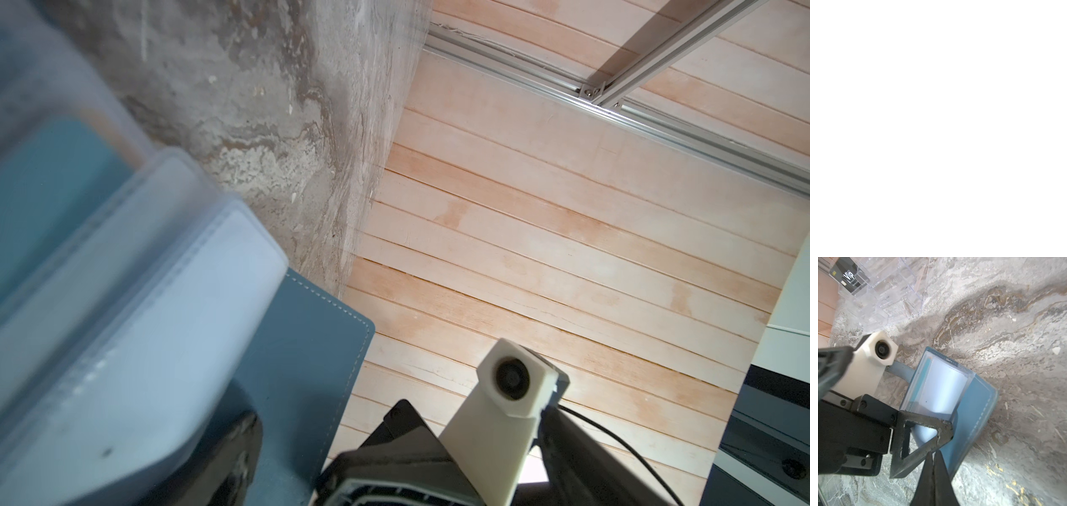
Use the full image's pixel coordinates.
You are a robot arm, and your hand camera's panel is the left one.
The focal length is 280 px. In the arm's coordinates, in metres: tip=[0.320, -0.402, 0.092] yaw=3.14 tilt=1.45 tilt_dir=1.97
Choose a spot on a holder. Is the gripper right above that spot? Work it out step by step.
Holder: at (307, 364)
Spot straight below the gripper: (237, 375)
Gap right in the image ≈ 0.000 m
Gap up in the image ≈ -0.021 m (measured parallel to the ground, though from here the point appears above the landing spot)
Image right, in the arm's axes = (cos(yaw), sin(yaw)) = (cos(3.14), sin(3.14)) = (-1.000, 0.002)
Image up, in the arm's axes = (-sin(yaw), cos(yaw)) = (-0.002, -1.000)
Move = gap right * image right + gap up * image up = 0.000 * (-1.000, 0.002) + (-0.021) * (-0.002, -1.000) = (0.000, 0.021) m
New position = tip + move = (0.320, -0.402) + (0.000, 0.021) = (0.320, -0.381) m
Distance to move = sqrt(0.000^2 + 0.021^2) = 0.021 m
Lined up (within 0.02 m)? 0.021 >= 0.02, so no
